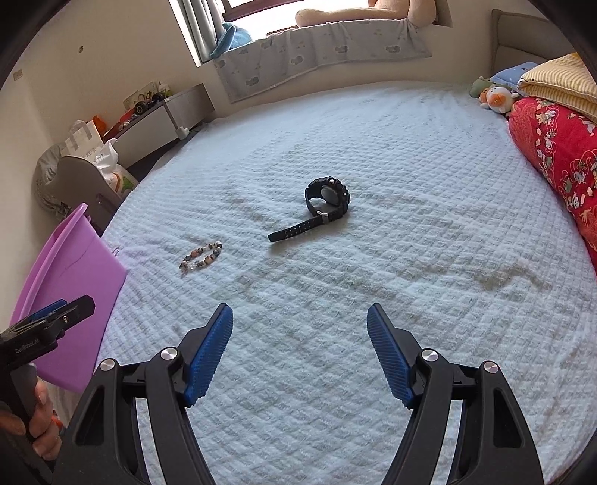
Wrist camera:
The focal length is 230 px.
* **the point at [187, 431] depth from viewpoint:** 4.3cm
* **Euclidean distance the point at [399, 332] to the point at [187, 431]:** 8.7cm
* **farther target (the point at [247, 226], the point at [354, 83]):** the point at [354, 83]
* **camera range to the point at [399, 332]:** 8.7cm
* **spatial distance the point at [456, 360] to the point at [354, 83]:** 128.8cm
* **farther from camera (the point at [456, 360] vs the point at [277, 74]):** the point at [277, 74]
